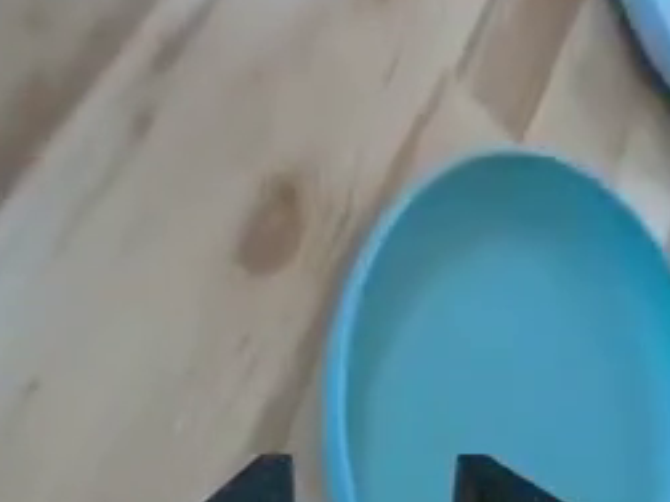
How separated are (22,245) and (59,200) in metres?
0.02

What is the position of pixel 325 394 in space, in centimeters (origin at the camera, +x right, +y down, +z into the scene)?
(-0.3, 4.0, 23.8)

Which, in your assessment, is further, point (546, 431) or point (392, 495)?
point (546, 431)

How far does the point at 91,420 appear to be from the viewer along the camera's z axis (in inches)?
8.36

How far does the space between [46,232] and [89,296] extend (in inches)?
0.76

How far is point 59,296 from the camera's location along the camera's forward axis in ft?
0.71

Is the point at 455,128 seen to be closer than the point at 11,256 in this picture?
No

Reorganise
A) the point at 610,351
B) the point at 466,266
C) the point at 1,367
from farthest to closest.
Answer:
1. the point at 610,351
2. the point at 466,266
3. the point at 1,367

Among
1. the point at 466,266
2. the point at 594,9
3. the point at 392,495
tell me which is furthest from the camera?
the point at 594,9

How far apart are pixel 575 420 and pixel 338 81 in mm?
150

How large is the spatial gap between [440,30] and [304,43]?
0.06 m

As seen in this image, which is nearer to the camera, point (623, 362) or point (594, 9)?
point (623, 362)

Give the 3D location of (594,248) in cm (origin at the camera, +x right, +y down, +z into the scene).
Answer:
(10.0, 0.0, 33.9)

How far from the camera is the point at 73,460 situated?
0.679ft

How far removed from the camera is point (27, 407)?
20.4cm

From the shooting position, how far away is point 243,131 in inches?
10.30

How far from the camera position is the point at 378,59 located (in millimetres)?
302

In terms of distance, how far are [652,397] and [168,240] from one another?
0.703 feet

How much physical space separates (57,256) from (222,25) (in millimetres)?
92

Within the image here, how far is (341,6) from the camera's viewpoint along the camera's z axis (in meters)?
0.30

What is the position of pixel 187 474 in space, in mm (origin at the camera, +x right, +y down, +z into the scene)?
(-39, 60, 224)

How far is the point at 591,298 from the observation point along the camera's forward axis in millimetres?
337

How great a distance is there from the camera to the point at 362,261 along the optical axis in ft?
0.85
